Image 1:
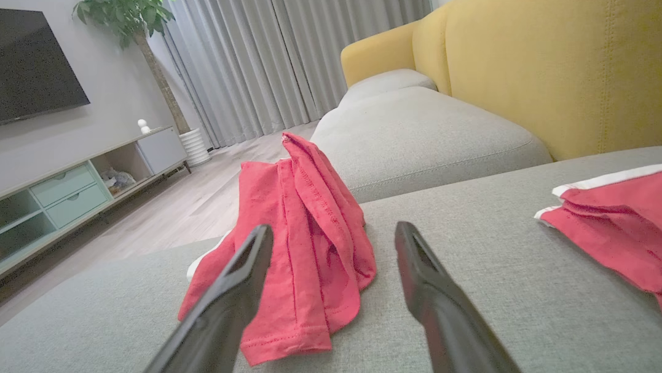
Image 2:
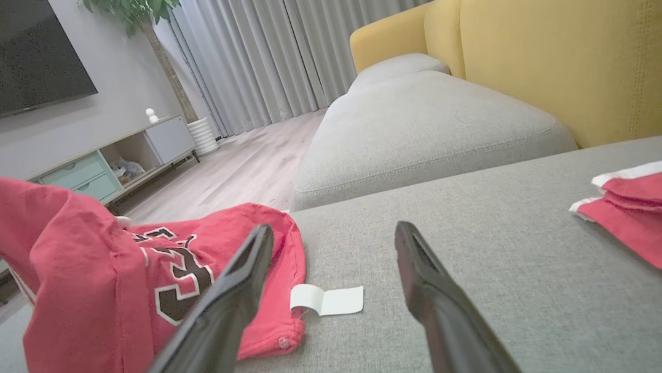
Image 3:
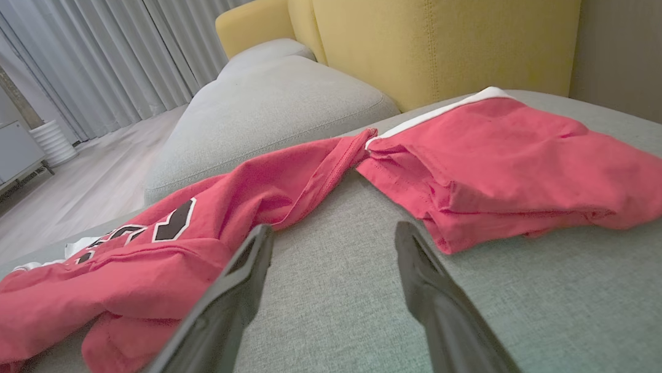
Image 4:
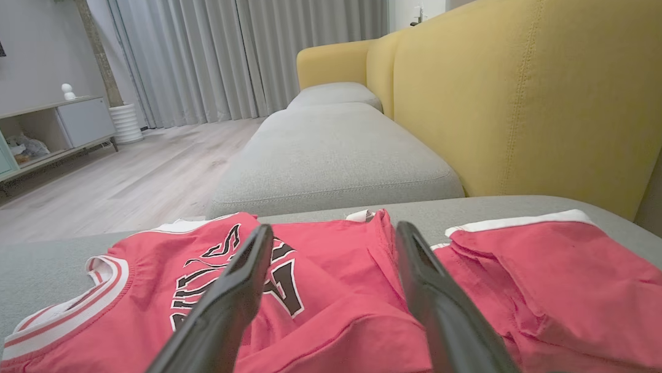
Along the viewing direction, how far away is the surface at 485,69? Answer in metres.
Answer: 0.58
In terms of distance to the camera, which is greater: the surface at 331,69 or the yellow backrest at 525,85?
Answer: surface at 331,69
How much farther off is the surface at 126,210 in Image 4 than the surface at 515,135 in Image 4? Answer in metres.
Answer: 0.96
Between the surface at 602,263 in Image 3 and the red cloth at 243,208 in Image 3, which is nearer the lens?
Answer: surface at 602,263 in Image 3
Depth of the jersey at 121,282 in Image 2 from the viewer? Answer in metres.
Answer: 0.19
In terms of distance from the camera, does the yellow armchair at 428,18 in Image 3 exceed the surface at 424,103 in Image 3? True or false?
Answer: False.
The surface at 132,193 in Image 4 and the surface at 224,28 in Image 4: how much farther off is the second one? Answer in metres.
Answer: 1.67
